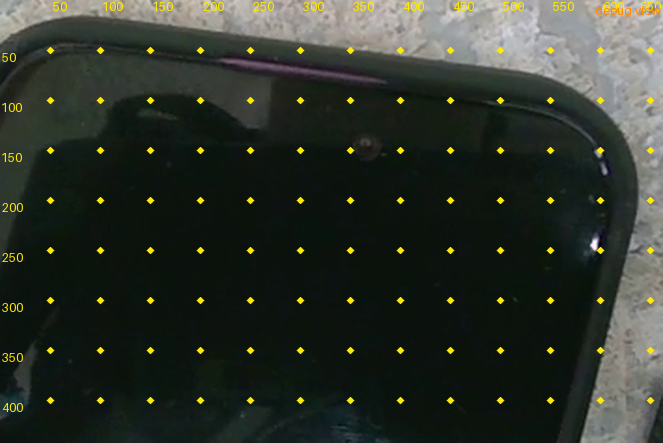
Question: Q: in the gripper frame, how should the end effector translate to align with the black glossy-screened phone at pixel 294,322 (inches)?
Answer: Translate 0.1 in to the left and 0.6 in up.

